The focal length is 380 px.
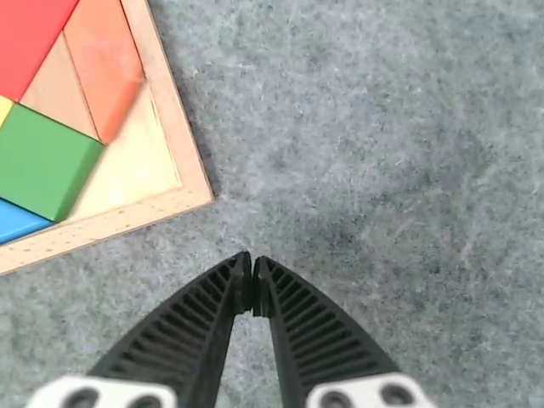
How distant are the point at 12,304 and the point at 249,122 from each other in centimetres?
12.3

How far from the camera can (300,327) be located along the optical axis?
97 mm

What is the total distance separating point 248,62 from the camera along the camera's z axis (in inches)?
6.70

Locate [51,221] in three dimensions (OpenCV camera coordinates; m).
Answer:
(-0.090, 0.007, 0.151)

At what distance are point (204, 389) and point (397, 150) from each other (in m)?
0.128

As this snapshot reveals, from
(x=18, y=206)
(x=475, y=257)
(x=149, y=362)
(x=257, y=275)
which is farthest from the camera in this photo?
(x=475, y=257)

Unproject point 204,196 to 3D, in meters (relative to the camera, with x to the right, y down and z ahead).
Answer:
(-0.032, -0.003, 0.157)

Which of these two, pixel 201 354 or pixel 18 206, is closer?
pixel 201 354

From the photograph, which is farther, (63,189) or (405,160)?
(405,160)

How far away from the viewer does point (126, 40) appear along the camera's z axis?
15.8 cm

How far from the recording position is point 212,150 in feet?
0.545

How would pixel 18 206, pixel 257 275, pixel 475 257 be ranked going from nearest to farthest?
pixel 257 275 → pixel 18 206 → pixel 475 257

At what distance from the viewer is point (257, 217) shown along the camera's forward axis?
0.544 feet

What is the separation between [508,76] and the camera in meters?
0.178

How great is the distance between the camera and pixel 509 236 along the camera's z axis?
17.2 centimetres

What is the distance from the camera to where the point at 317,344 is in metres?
0.090

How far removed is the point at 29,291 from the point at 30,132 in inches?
2.54

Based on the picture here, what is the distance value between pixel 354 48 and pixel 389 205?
0.072 m

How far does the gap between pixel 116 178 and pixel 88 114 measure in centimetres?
2.8

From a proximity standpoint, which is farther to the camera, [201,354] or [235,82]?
[235,82]

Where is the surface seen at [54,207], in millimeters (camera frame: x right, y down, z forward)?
(-89, 1, 150)

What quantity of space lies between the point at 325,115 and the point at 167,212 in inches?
3.14

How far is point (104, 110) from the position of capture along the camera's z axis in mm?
155
